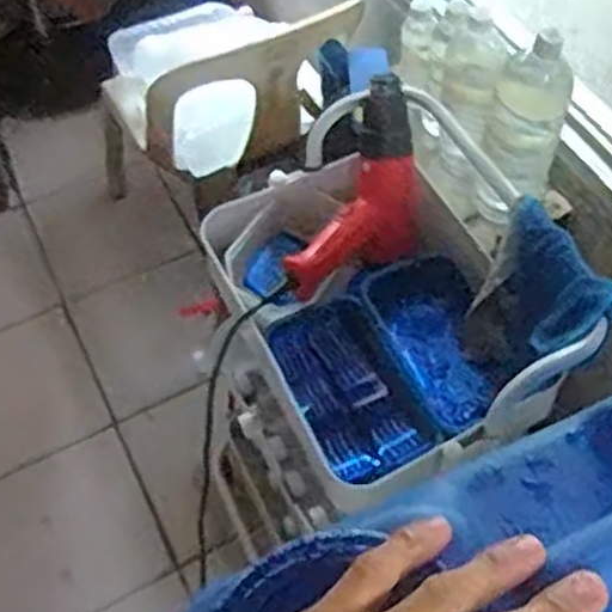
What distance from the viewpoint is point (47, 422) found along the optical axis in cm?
177.1

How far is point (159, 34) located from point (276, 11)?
0.770 ft

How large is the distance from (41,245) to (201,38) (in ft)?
1.96

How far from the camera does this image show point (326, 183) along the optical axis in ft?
3.70

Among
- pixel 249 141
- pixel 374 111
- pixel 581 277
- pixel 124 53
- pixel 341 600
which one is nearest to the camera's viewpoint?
pixel 341 600

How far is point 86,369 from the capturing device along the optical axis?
1813mm

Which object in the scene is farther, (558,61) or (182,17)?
(182,17)

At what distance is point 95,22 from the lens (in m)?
2.33

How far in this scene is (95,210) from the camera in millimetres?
1974

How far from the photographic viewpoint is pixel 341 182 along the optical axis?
113.2 cm

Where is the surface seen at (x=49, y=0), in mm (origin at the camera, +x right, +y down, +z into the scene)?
(-650, -781, 2227)

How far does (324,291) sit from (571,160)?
391 mm

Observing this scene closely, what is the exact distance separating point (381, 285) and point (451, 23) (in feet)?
1.11

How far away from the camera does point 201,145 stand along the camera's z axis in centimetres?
154.3

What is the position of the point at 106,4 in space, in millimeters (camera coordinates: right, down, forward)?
(-516, -790, 2271)

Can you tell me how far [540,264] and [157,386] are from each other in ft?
3.33

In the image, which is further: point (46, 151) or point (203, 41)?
point (46, 151)

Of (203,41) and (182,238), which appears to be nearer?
(203,41)

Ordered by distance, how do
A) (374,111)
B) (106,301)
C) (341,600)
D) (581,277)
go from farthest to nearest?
1. (106,301)
2. (374,111)
3. (581,277)
4. (341,600)

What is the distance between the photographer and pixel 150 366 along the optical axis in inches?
70.92

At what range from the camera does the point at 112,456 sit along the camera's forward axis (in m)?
1.73

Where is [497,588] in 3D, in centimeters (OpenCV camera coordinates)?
(7.5, 10.8, 35.6)

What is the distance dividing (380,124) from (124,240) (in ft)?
3.33
